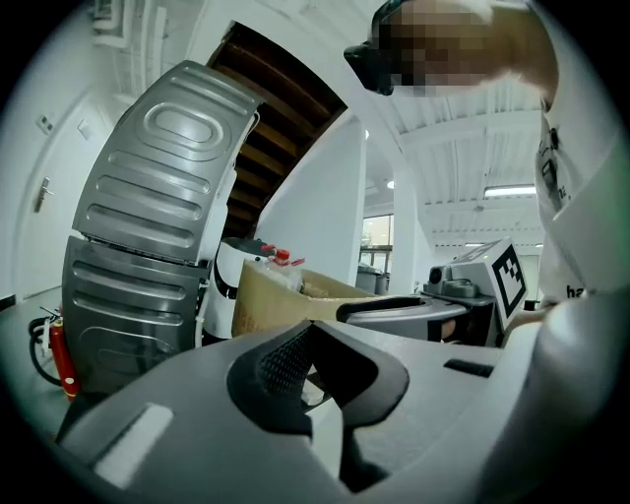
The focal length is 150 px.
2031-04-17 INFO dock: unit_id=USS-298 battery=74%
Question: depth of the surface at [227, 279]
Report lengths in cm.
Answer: 105.7

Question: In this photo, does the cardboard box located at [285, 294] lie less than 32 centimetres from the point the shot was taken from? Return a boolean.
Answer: false

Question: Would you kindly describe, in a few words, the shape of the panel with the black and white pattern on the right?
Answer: Roughly square

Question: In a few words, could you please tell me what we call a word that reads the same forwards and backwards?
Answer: A palindrome

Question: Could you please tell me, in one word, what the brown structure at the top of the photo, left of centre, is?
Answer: Staircase

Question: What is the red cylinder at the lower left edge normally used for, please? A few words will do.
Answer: Putting out fires

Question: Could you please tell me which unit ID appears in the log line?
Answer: USS-298

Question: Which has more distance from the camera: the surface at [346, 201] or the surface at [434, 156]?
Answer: surface at [434, 156]

